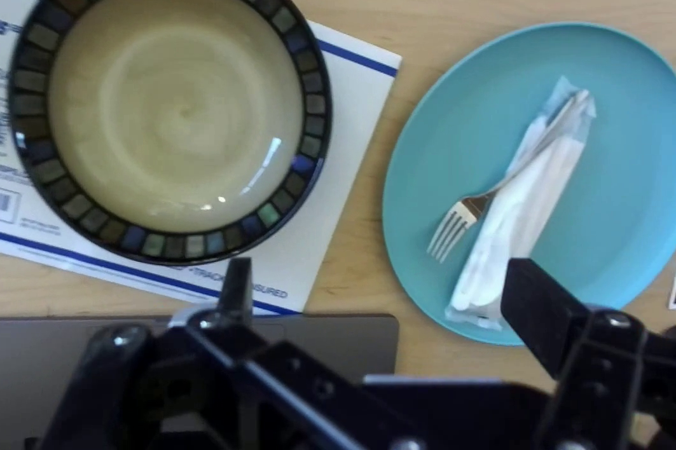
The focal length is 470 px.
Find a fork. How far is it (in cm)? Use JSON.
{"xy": [507, 178], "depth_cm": 37.1}
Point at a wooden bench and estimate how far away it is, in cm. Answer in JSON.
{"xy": [31, 291], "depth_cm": 37.5}
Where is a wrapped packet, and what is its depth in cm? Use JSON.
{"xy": [508, 239], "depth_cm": 37.1}
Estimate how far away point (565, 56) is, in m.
0.36
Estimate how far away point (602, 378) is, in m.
0.09
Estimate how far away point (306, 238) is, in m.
0.38
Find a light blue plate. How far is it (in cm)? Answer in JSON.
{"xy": [636, 182], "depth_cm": 39.6}
